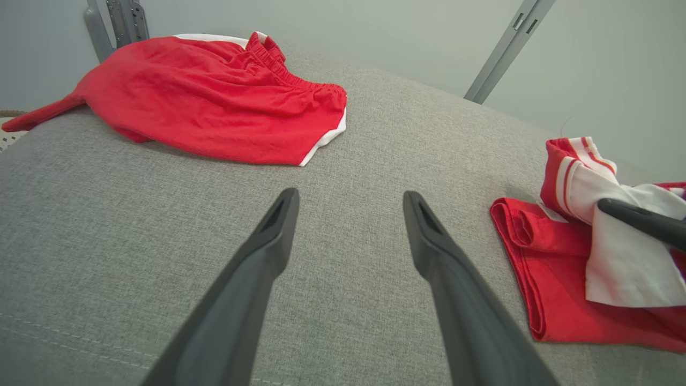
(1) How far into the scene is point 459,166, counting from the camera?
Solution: Around 0.28 m.
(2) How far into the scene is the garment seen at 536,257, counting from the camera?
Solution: Around 0.22 m.
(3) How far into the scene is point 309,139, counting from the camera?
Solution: Around 0.23 m.
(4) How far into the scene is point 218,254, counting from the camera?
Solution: Around 0.17 m.
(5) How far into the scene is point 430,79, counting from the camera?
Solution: Around 0.70 m.
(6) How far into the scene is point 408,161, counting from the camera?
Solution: Around 0.26 m.
